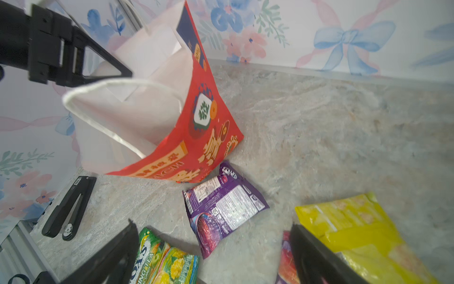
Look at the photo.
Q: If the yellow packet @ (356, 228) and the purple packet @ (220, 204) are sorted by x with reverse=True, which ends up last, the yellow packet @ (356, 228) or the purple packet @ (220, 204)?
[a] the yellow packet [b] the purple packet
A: b
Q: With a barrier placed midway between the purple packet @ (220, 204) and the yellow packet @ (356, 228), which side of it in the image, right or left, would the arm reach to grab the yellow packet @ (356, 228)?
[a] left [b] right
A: b
